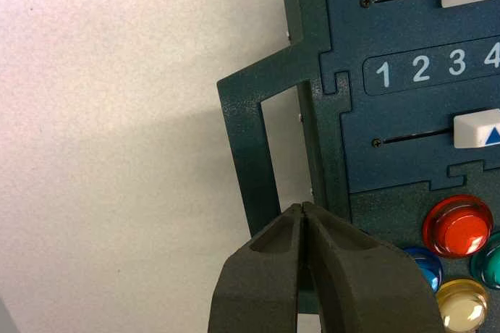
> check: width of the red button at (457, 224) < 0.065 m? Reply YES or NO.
YES
